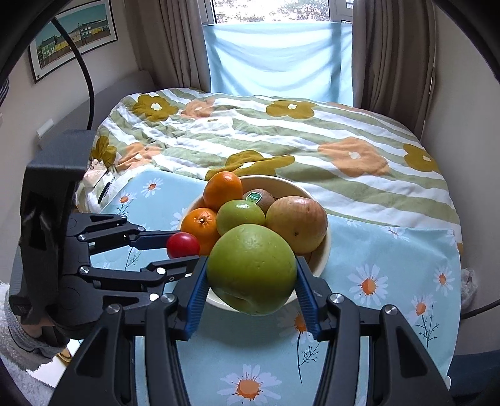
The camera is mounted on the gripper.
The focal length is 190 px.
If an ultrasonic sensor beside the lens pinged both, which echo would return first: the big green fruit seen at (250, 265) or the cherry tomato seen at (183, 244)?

the big green fruit

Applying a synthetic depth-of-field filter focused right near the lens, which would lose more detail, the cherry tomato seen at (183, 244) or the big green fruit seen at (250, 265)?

the cherry tomato

